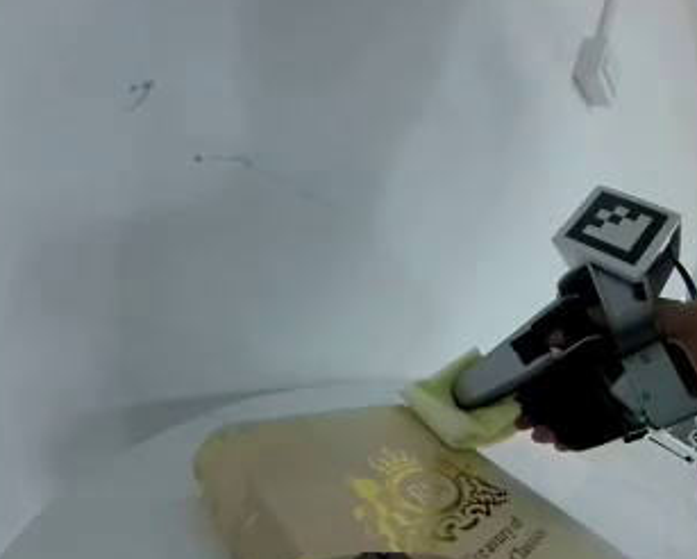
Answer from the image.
Which of the point at x=303, y=385 and the book at x=300, y=487 is the camera farther from?
Answer: My answer is the point at x=303, y=385.
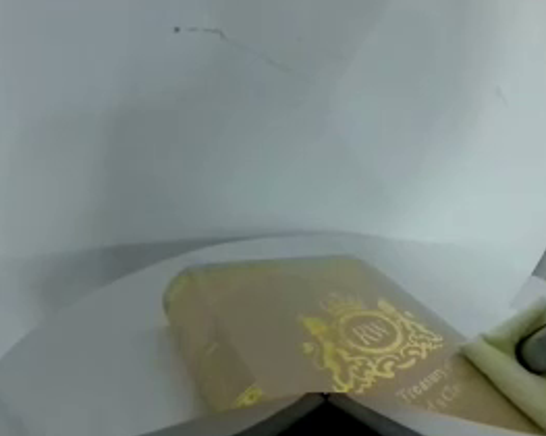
Which of the point at x=455, y=260 and the book at x=289, y=327 is the camera farther from?
Answer: My answer is the point at x=455, y=260.
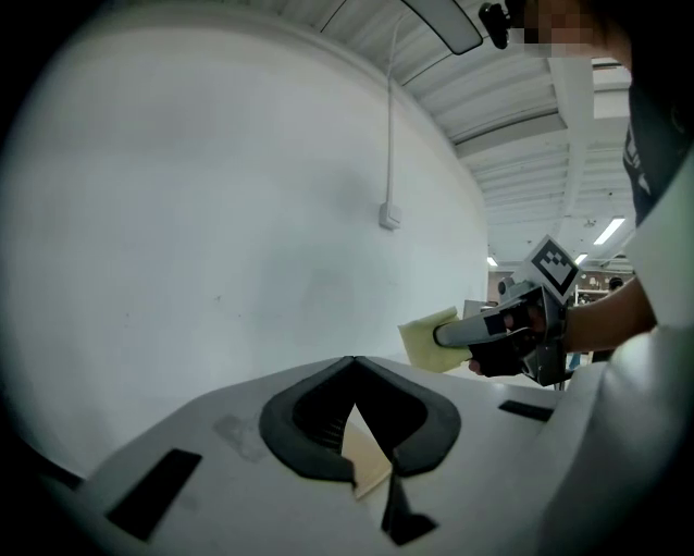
Which of the cloth at x=422, y=338 and the point at x=385, y=367 is the camera farther from?
Answer: My answer is the cloth at x=422, y=338.
